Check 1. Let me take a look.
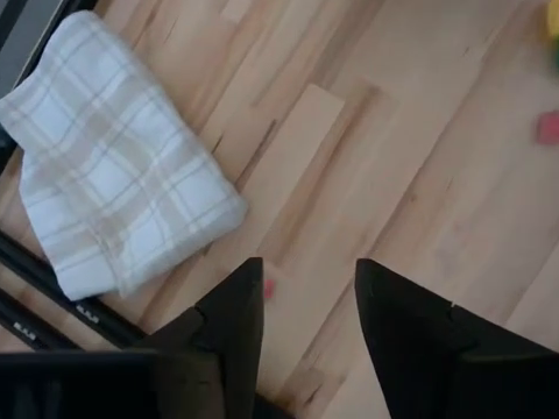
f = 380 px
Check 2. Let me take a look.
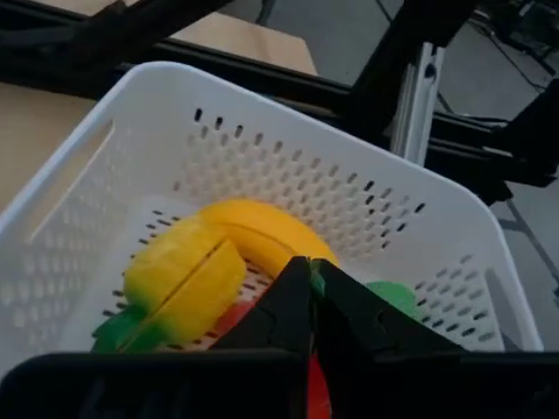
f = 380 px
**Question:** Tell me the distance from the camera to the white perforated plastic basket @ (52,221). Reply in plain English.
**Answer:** Approximately 134 mm.

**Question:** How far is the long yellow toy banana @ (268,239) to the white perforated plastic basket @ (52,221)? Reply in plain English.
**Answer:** Close to 103 mm.

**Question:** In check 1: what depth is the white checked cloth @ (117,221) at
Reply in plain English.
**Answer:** Roughly 364 mm.

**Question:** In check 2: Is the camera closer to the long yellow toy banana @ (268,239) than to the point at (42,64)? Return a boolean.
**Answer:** true

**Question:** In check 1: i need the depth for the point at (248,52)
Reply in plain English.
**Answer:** Roughly 385 mm.

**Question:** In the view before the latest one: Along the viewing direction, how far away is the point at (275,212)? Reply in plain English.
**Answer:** 376 mm.

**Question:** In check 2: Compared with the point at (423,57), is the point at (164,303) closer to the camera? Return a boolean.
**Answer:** true

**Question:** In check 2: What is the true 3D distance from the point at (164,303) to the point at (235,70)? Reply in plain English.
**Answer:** It's about 213 mm.

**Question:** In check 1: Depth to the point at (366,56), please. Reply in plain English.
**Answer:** Estimated at 369 mm.

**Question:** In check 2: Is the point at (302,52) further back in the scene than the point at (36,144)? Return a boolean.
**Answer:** true

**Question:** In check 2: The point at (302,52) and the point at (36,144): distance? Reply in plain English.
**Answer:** Estimated: 282 mm.

